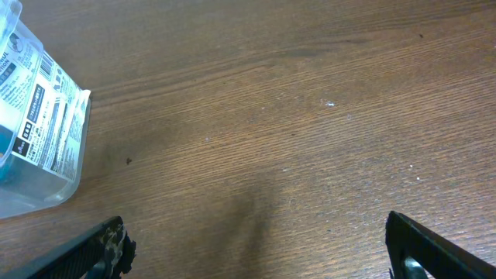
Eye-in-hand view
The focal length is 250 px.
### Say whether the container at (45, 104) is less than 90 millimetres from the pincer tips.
nope

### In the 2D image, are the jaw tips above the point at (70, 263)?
yep

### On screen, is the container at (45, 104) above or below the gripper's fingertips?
above

